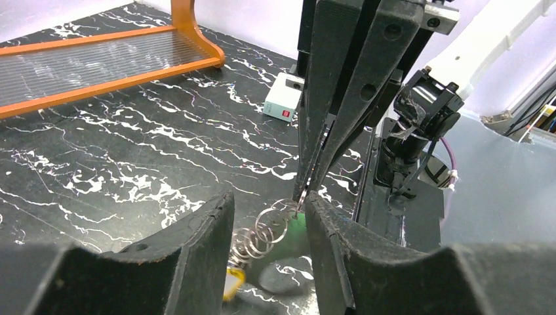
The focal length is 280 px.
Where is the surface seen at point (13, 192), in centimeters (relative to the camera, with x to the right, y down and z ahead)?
(-30.1, 3.7, 32.5)

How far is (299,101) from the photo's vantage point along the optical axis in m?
0.53

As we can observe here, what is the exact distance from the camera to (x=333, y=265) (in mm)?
86

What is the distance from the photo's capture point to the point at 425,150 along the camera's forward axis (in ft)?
1.79

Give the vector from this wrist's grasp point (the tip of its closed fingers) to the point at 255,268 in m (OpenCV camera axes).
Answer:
(-0.017, 0.104, 0.168)

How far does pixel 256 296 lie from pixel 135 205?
0.18 meters

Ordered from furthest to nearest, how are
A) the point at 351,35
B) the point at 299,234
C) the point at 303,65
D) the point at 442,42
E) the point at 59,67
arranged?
the point at 442,42
the point at 59,67
the point at 299,234
the point at 303,65
the point at 351,35

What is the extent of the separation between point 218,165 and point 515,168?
1.926 feet

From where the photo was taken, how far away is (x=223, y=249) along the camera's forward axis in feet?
0.41

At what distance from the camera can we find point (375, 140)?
1.750 ft

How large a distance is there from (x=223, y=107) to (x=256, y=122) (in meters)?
0.07

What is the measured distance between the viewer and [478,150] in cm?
58.1

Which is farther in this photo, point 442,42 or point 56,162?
point 442,42

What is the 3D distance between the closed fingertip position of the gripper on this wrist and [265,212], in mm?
229

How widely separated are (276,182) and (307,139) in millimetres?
245

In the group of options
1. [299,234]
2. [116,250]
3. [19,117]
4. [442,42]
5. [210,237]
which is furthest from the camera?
[442,42]

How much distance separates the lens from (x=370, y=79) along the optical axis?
0.15 m

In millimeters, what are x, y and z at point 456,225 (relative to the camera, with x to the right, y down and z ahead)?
(275, 98, 421)

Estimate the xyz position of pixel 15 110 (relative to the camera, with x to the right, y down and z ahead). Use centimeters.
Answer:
(-35.3, -6.8, 38.3)

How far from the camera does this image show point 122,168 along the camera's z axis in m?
0.38

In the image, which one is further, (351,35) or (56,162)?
(56,162)

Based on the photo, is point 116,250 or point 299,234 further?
point 299,234

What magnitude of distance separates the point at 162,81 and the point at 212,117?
0.454ft

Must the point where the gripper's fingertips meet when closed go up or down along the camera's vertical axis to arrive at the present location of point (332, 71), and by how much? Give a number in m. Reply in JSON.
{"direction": "up", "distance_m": 0.067}

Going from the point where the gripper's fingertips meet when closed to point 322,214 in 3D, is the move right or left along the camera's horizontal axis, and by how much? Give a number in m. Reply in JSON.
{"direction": "right", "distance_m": 0.021}

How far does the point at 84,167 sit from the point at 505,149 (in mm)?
788

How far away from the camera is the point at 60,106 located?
437 mm
